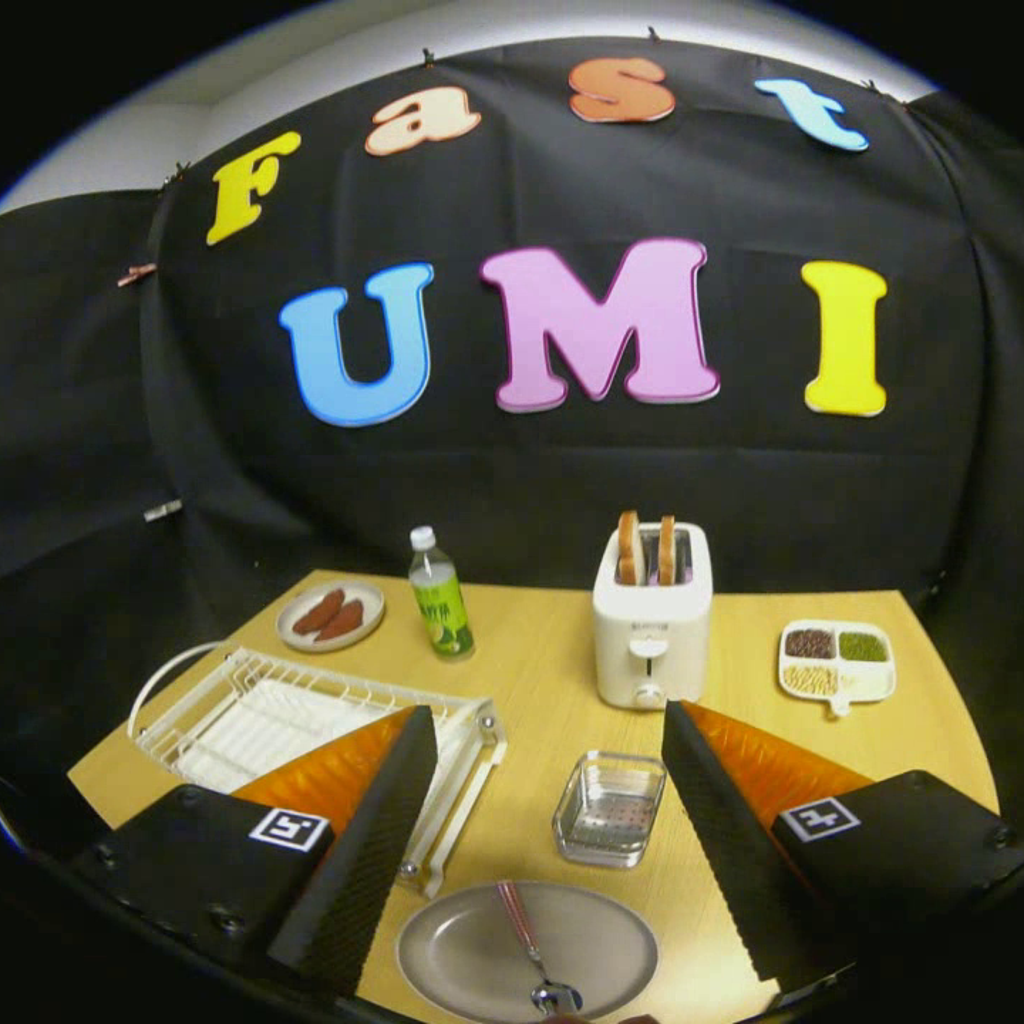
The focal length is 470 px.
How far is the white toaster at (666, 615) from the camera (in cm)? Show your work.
Real size ≈ 11.0 cm
Opposite edges: (595, 615), (708, 615)
Apparent size = 708 − 595 = 113 px
Depth = focal length × real size ÷ apparent size = 470 × 11.0 ÷ 113 = 45.8 cm
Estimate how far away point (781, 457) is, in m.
0.679
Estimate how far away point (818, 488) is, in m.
0.690
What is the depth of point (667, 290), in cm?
58.4
